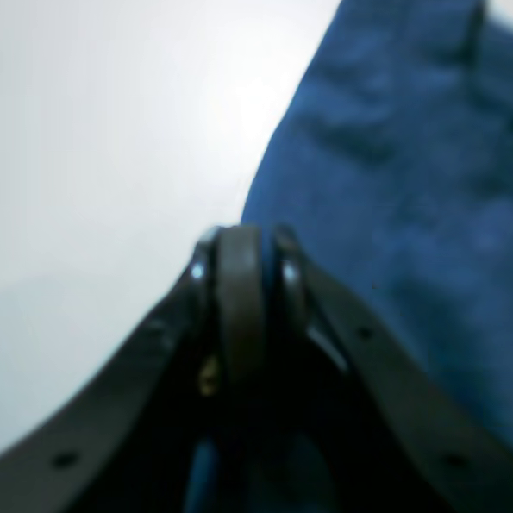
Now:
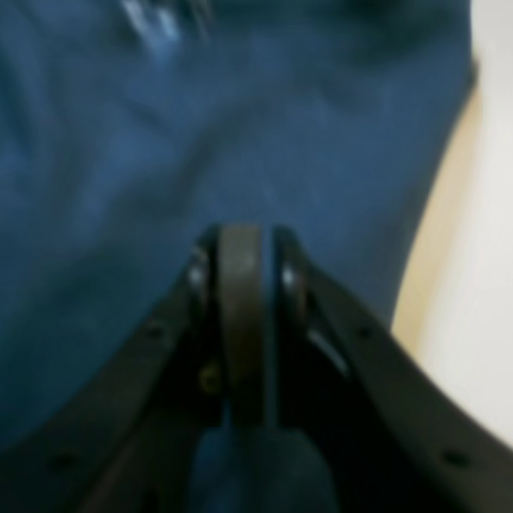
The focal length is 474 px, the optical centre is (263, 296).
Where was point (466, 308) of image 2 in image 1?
out of view
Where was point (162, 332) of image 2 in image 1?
on the gripper
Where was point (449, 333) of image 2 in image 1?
out of view
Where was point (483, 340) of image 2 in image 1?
out of view
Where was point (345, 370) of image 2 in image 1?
on the gripper
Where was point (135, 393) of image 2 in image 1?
on the gripper
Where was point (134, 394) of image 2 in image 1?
on the gripper
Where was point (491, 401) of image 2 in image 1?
out of view
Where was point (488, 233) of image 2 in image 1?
out of view
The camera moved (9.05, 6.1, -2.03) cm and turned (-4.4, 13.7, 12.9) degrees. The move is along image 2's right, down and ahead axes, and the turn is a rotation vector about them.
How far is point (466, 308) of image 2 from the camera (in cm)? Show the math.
In image 1: out of view, so can't triangulate
Depth ≈ 16.6 cm
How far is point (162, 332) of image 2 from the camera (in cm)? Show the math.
In image 1: it moves with the camera, so can't triangulate
Depth ≈ 8.4 cm
